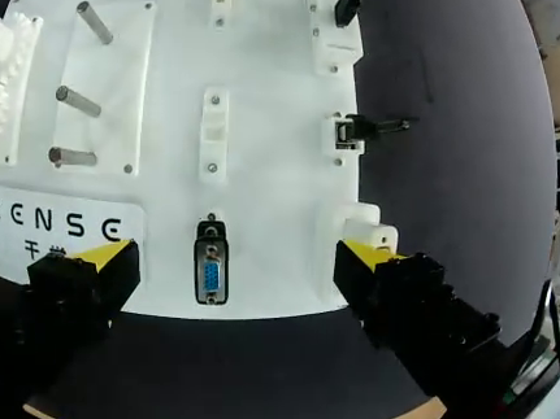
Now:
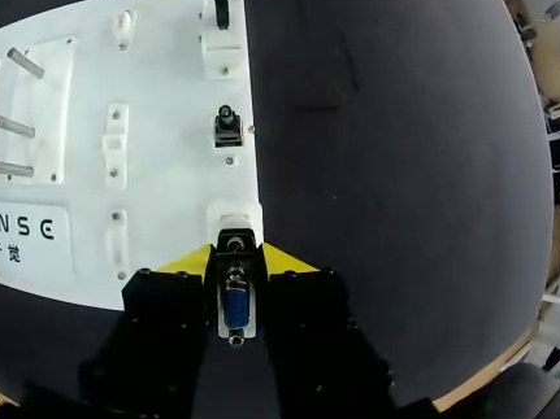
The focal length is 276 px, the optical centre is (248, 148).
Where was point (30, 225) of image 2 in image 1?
[86, 224]
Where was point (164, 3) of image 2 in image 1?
out of view
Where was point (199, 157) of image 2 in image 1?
[307, 156]
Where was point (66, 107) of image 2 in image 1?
[145, 84]
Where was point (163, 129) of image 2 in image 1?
[270, 122]
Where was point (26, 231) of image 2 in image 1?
[79, 231]
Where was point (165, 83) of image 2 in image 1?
[271, 72]
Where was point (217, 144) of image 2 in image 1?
[338, 145]
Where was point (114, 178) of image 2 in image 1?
[213, 173]
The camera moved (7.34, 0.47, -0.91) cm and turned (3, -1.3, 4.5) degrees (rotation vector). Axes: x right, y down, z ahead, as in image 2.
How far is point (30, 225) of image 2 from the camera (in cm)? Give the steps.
In image 1: (86, 224)
Lens distortion: too large to triangulate
Depth by eye ≈ 15.7 cm
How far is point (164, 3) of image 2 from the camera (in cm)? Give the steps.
In image 1: out of view, so can't triangulate
Depth by eye ≈ 19.4 cm
